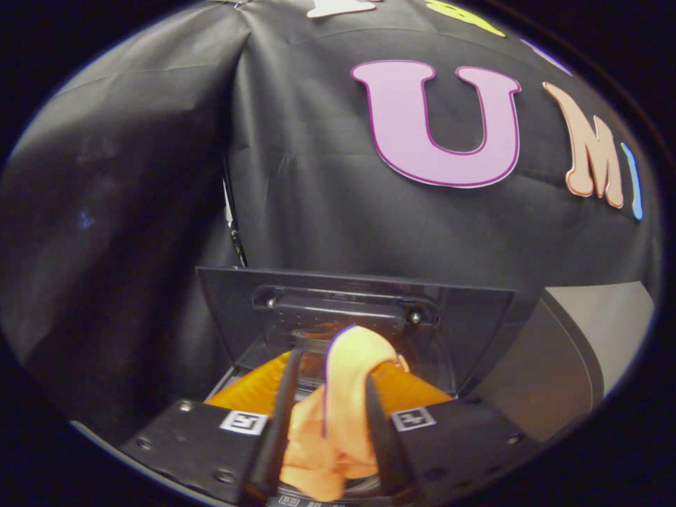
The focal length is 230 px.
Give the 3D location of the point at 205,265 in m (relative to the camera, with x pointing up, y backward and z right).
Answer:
(-0.022, -0.371, -0.239)

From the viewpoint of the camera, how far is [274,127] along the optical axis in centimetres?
34.2

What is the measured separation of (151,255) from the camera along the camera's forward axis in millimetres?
257

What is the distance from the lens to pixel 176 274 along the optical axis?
1.019ft

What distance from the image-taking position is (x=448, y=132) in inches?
12.23

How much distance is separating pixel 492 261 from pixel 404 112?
0.356 meters

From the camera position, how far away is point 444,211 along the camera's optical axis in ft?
1.248

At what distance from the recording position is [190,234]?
328 millimetres

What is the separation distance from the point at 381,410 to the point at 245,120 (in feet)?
1.492

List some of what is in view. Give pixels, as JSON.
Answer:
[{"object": "orange cloth", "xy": [336, 422]}]

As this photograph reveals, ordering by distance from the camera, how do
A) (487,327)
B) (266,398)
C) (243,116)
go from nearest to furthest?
(266,398)
(487,327)
(243,116)

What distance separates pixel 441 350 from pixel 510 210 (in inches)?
12.30

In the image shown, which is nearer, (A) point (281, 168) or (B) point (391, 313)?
(B) point (391, 313)

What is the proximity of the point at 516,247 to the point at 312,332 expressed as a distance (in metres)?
0.409

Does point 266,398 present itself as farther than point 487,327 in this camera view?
No

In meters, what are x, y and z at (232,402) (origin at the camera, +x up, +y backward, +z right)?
(-0.073, -0.071, -0.045)

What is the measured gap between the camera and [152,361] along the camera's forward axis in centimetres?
25.3

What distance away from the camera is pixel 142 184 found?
212 millimetres
